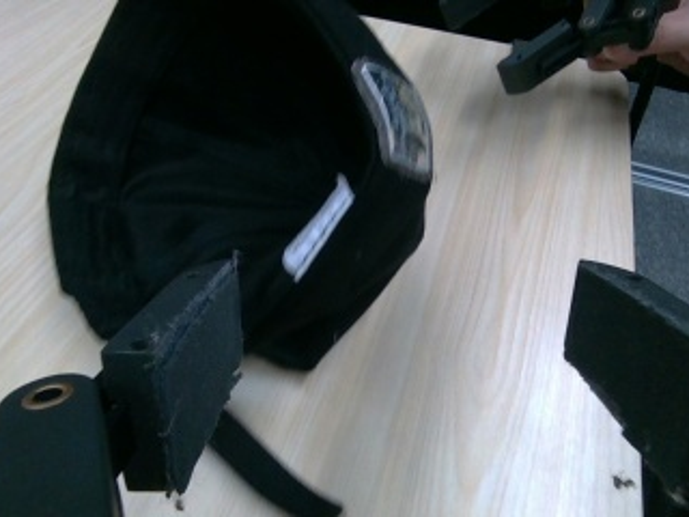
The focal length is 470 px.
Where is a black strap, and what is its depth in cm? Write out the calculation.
Pixel: (235, 444)
Endpoints: (258, 489), (280, 463)
Size in pixels = sqrt((280 - 258)^2 + (489 - 463)^2) = 34 px
Physical size: about 1.3 cm
Depth = focal length * physical size / size in pixels = 470 * 1.3 / 34 = 18.0 cm
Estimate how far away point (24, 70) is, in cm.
35.7
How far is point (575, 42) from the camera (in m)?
0.243
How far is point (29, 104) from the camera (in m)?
0.331
